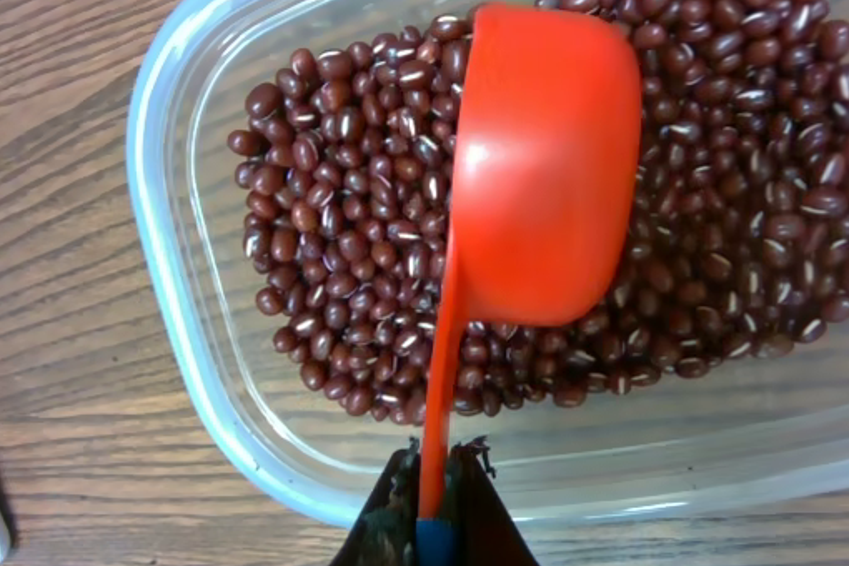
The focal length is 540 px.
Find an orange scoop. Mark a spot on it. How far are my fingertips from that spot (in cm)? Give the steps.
Where the fingertips would meet: at (447, 480), depth ≈ 9.5 cm
Orange scoop: at (550, 100), depth ≈ 8.6 cm
Ahead = object depth − fingertip depth = 8.6 − 9.5 = -0.9 cm
Right of the fingertips ≈ 1.6 cm
Down from the fingertips ≈ -6.4 cm
Distance = √(ahead² + right² + down²) = √((-0.9)² + 1.6² + (-6.4)²) = 6.7 cm
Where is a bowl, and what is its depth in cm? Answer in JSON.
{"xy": [828, 418], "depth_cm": 15.4}
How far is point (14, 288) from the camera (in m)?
0.220
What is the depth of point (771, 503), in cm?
16.1
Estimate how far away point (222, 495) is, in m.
0.209
